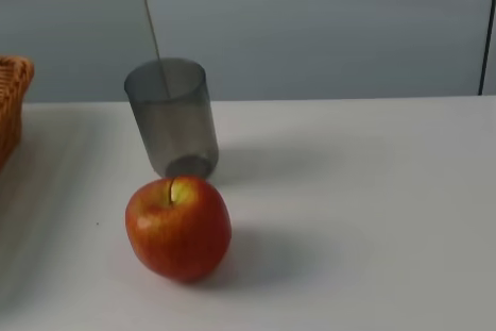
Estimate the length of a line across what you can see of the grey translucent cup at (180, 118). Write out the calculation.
Actual size ≈ 6.3 cm
Opposite edges: (139, 128), (211, 112)
Size in pixels = √((211 - 139)² + (128 - 112)²) = 74 px
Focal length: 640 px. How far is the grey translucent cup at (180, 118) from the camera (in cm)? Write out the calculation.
Depth = focal length · actual size / size in pixels = 640 · 6.3 / 74 = 54.5 cm
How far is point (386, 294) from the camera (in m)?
0.490
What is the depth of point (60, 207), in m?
0.585
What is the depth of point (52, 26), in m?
0.874
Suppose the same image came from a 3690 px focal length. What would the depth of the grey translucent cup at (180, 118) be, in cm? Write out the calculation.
Depth = focal length · actual size / size in pixels = 3690 · 6.3 / 74 = 314.1 cm
